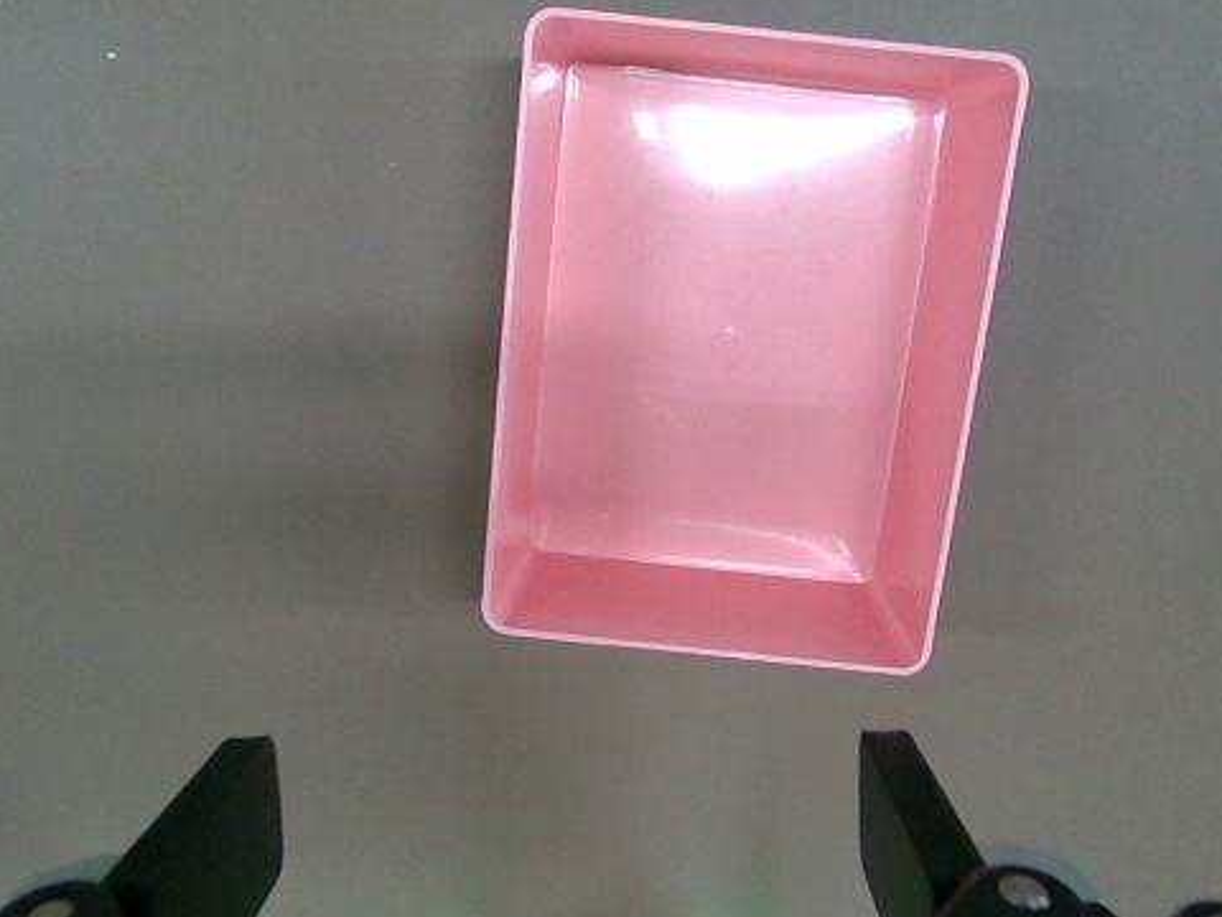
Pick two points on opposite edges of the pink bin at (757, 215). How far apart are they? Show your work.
Real size ≈ 24.7 cm
Edge pixels: (504, 318), (975, 367)
Apparent size = √((975 - 504)² + (367 - 318)²) = 474 px
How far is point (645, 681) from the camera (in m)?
0.645
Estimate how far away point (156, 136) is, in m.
0.581
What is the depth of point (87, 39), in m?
0.570
